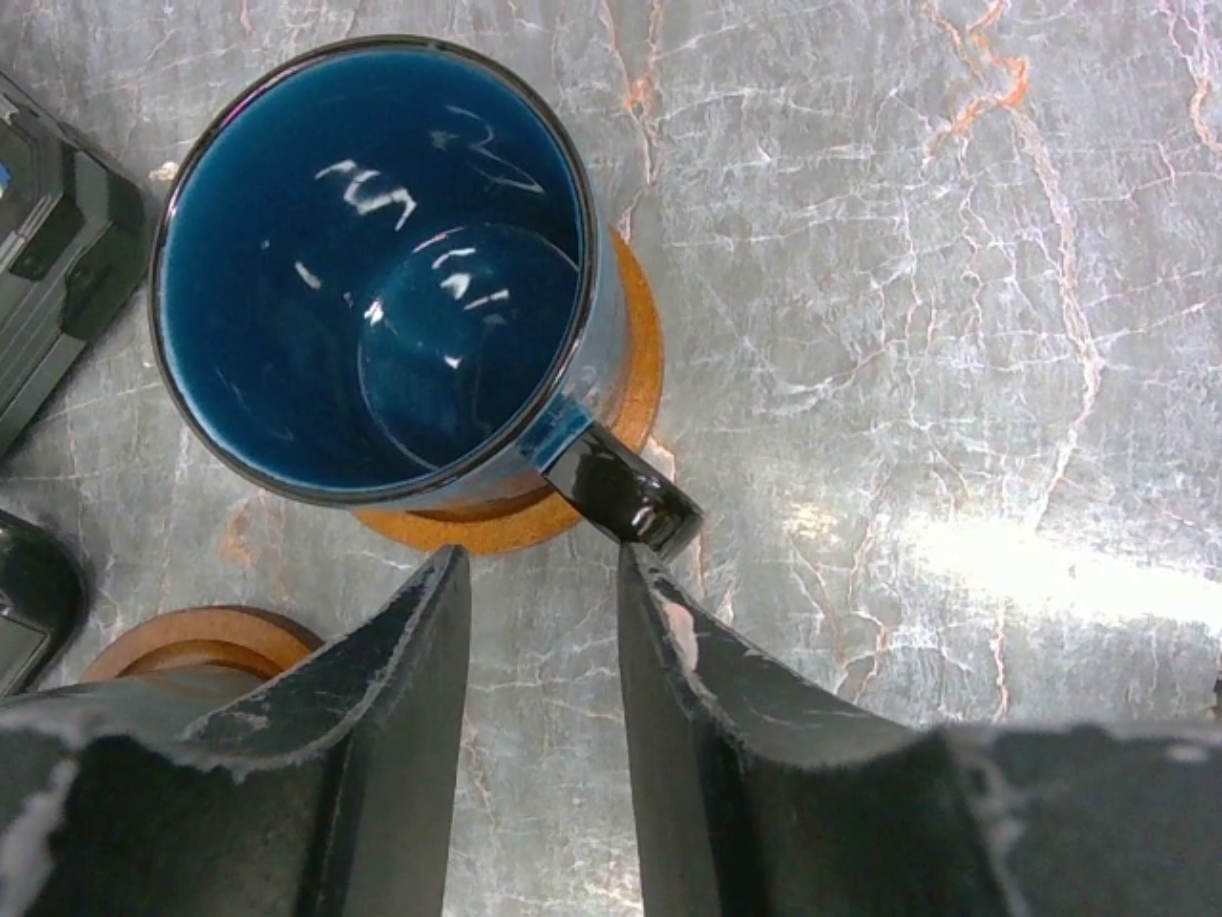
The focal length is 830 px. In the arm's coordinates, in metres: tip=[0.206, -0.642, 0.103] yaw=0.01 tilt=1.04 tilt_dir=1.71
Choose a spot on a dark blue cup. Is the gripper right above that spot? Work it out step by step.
Dark blue cup: at (377, 268)
Spot straight below the gripper: (612, 569)
Gap right in the image ≈ -0.050 m
Gap up in the image ≈ 0.075 m
Image right, in the arm's axes = (cos(yaw), sin(yaw)) = (cos(0.01), sin(0.01)) = (1.000, 0.010)
Image up, in the arm's axes = (-sin(yaw), cos(yaw)) = (-0.010, 1.000)
Move = gap right × image right + gap up × image up = -0.050 × (1.000, 0.010) + 0.075 × (-0.010, 1.000) = (-0.051, 0.074) m
Goal = tip + move = (0.206, -0.642) + (-0.051, 0.074) = (0.155, -0.568) m
Distance to move = √((-0.051)² + 0.074²) = 0.090 m
Lined up (within 0.02 m)? 0.090 ≥ 0.02, so no
